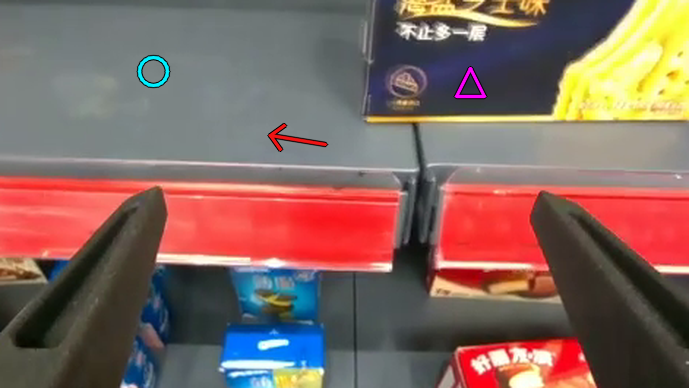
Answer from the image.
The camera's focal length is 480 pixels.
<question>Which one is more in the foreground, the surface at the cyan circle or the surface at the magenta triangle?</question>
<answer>the surface at the magenta triangle</answer>
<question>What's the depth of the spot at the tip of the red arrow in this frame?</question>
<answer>9.0 in</answer>
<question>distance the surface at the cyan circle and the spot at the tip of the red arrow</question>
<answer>3.4 in</answer>
